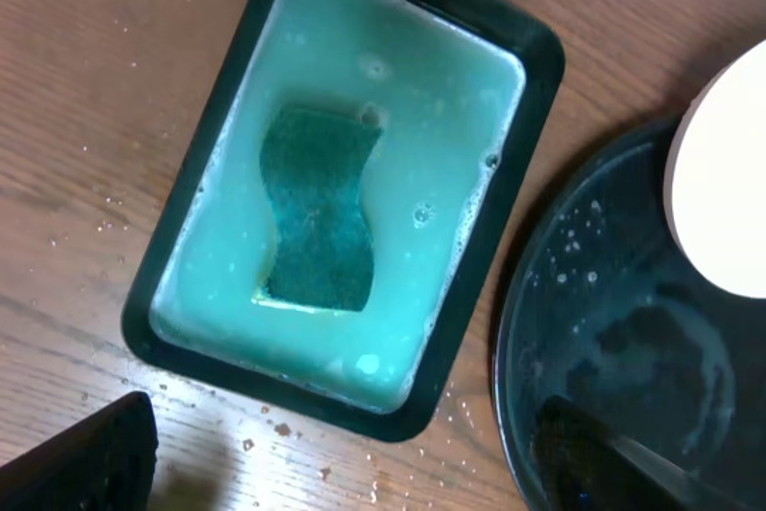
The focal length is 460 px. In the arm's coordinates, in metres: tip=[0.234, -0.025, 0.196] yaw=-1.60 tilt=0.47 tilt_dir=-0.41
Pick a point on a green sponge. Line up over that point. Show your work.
Green sponge: pixel (318, 144)
Where the gripper would land: (286, 302)
Gap right in the image ≈ 0.019 m
Gap up in the image ≈ 0.100 m
Image right, in the arm's axes = (cos(yaw), sin(yaw)) = (cos(-1.60), sin(-1.60)) = (-0.029, -1.000)
Image up, in the arm's axes = (-sin(yaw), cos(yaw)) = (1.000, -0.029)
Move = gap right · image right + gap up · image up = 0.019 · (-0.029, -1.000) + 0.100 · (1.000, -0.029) = (0.099, -0.022) m
Target = tip + move = (0.234, -0.025) + (0.099, -0.022) = (0.333, -0.047) m
Distance to move = √(0.099² + (-0.022)²) = 0.101 m
Already lined up (within 0.02 m)? 0.101 ≥ 0.02, so no
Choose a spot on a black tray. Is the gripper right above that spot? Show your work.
Black tray: pixel (522, 34)
Where the gripper would land: (286, 302)
Gap right in the image ≈ 0.149 m
Gap up in the image ≈ 0.172 m
Image right, in the arm's axes = (cos(yaw), sin(yaw)) = (cos(-1.60), sin(-1.60)) = (-0.029, -1.000)
Image up, in the arm's axes = (-sin(yaw), cos(yaw)) = (1.000, -0.029)
Move = gap right · image right + gap up · image up = 0.149 · (-0.029, -1.000) + 0.172 · (1.000, -0.029) = (0.168, -0.154) m
Target = tip + move = (0.234, -0.025) + (0.168, -0.154) = (0.402, -0.179) m
Distance to move = √(0.168² + (-0.154)²) = 0.228 m
Lined up (within 0.02 m)? 0.228 ≥ 0.02, so no
